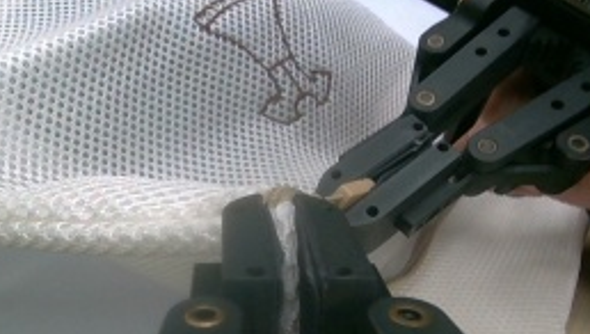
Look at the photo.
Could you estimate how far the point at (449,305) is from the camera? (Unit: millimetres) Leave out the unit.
248

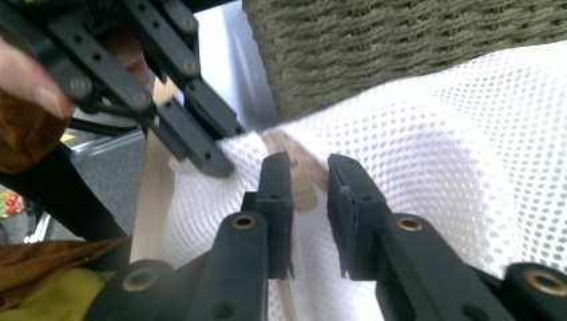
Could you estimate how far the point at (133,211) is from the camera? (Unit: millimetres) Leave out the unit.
1088

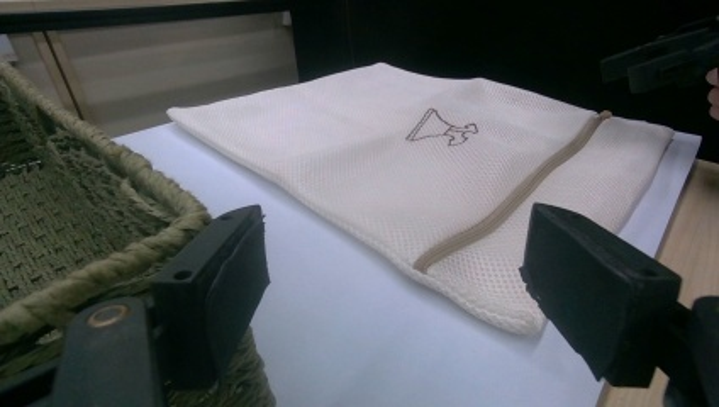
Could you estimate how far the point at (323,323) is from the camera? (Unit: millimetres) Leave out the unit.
205

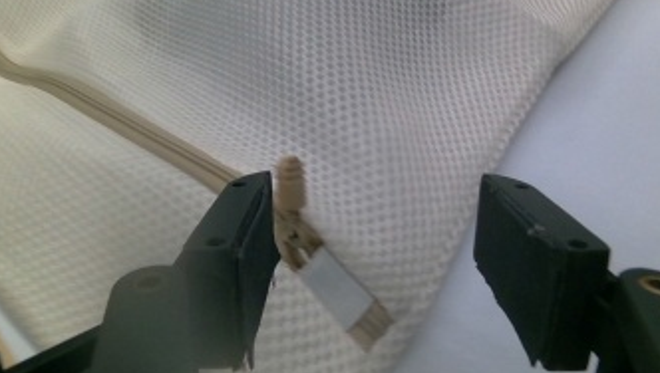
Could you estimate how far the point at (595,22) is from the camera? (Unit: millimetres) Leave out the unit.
225

